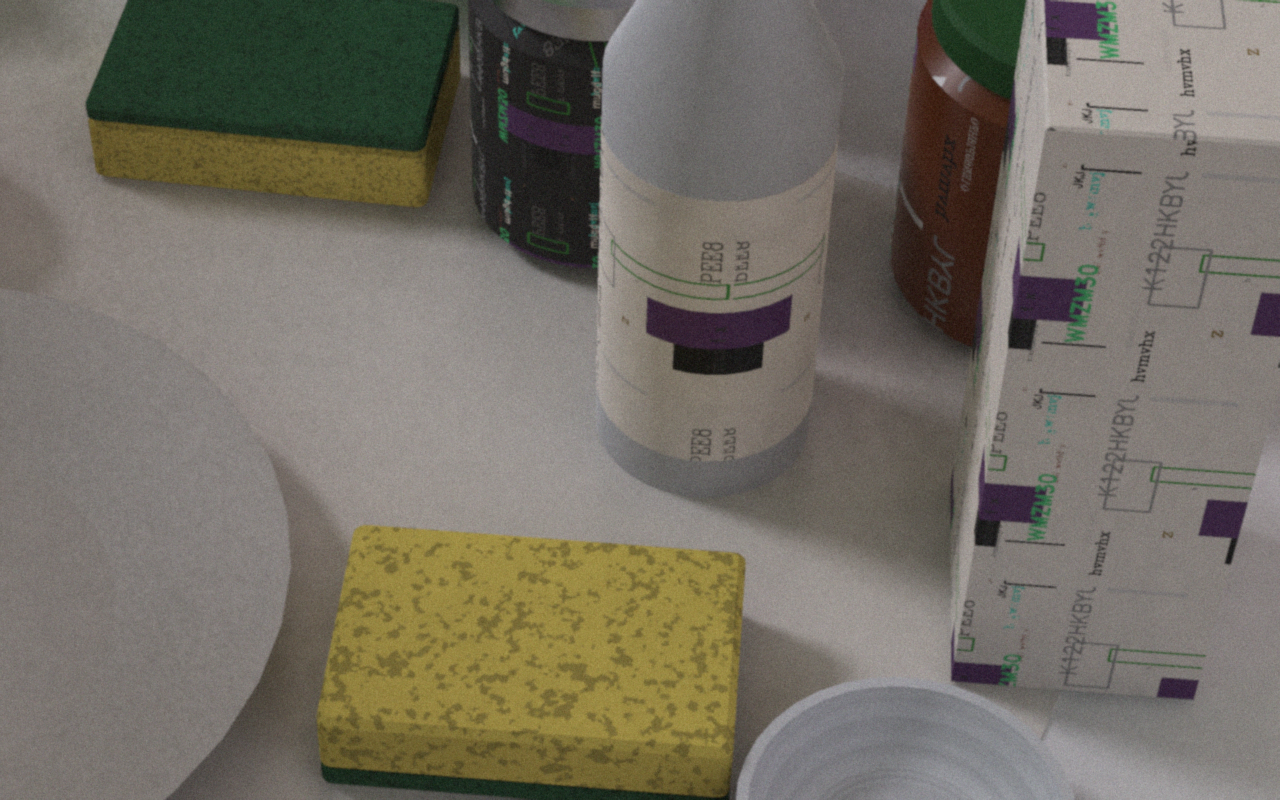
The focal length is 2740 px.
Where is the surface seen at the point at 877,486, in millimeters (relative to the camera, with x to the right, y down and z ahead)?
(67, 24, 769)

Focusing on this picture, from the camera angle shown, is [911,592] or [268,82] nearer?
[911,592]

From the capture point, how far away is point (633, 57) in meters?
0.678

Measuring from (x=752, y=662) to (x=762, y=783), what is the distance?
2.11 inches

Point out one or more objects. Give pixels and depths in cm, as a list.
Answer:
- sponge (532, 667): 68.8 cm

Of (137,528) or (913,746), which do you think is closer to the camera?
(913,746)

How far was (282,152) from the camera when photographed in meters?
0.834

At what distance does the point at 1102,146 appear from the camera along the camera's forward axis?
587 millimetres

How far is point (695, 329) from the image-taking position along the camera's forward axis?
0.718m

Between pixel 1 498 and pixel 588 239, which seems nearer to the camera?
pixel 1 498

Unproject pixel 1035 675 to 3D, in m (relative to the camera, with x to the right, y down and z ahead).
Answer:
(0.103, 0.072, 0.716)

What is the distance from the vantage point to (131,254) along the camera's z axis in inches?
32.60

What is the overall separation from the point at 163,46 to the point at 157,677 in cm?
23.6

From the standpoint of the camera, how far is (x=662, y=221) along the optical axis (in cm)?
69.5

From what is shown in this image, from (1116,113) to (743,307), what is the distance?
0.151m

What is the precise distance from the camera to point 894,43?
0.910 m

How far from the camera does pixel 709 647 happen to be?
694 millimetres

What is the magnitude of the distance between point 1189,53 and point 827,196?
130 mm
